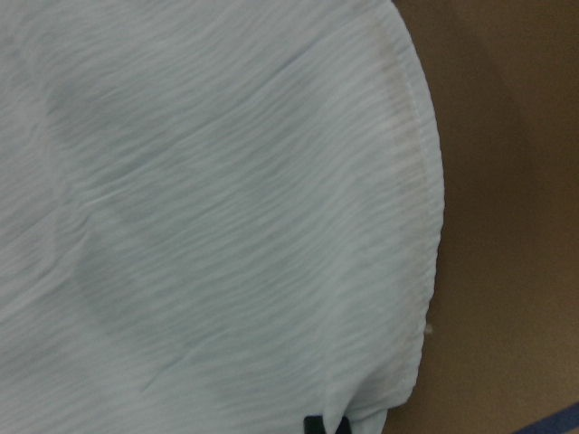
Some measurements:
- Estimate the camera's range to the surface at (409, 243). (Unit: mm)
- 178 mm
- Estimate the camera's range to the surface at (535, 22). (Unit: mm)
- 175 mm
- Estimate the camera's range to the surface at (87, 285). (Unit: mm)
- 197 mm
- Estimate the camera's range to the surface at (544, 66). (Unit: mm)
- 175 mm
